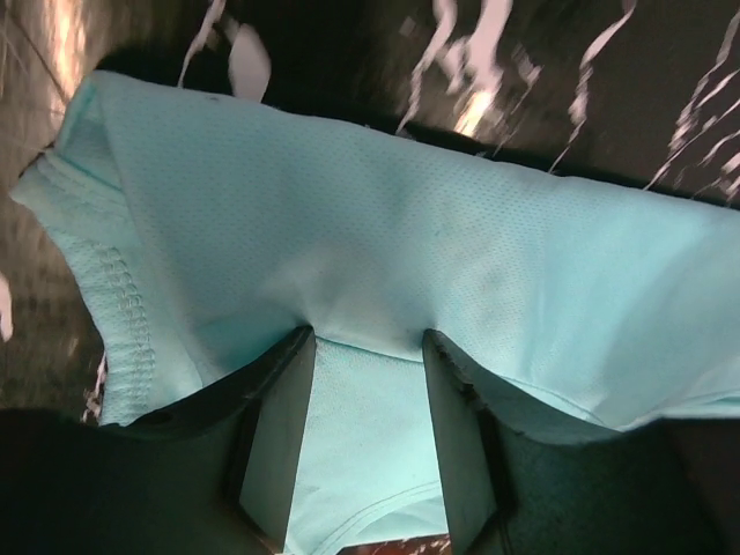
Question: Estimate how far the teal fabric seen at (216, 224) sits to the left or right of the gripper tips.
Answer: left 39 millimeters

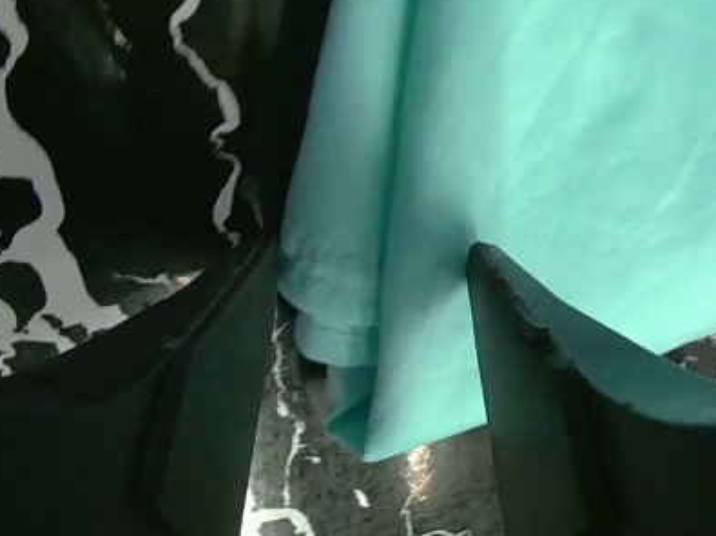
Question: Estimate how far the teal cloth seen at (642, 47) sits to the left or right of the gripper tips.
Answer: right 66 millimeters

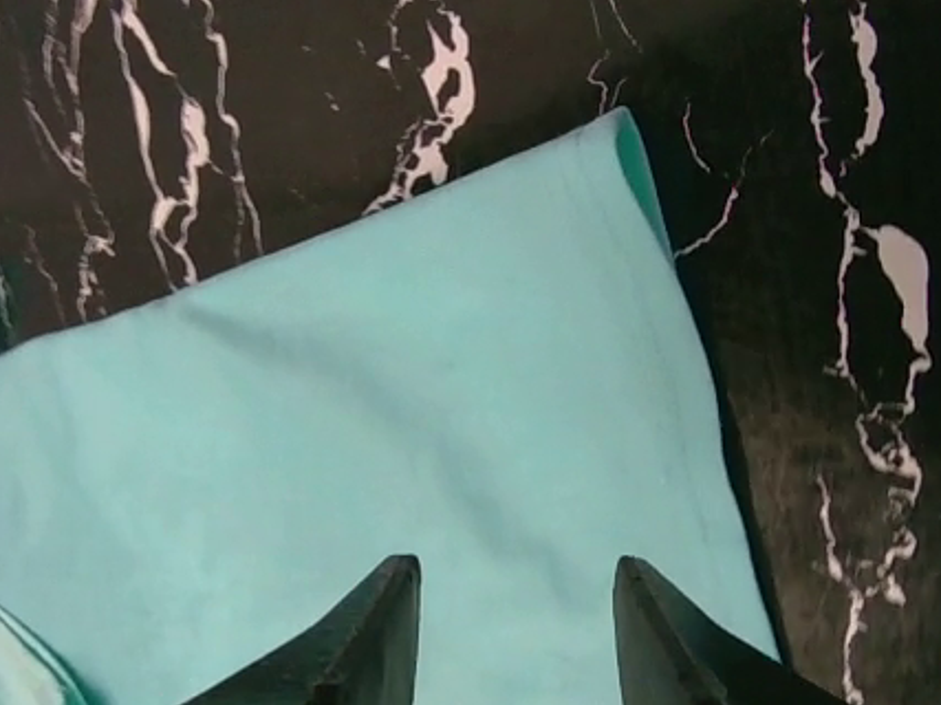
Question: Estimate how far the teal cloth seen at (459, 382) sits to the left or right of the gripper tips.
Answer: left 17 millimeters

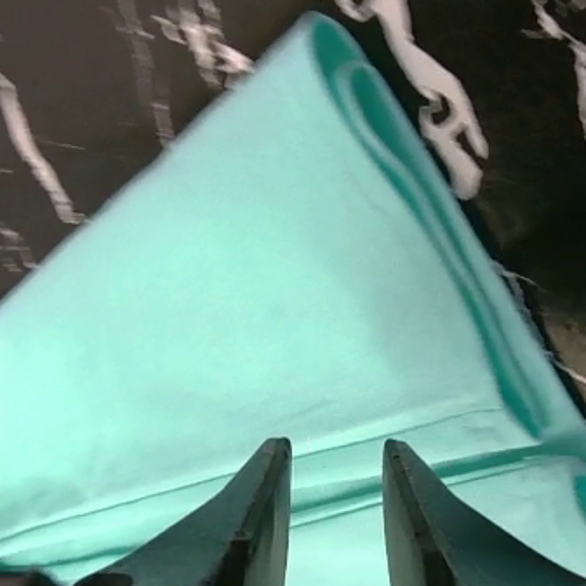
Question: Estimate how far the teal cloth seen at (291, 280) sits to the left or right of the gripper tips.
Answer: left 13 millimeters

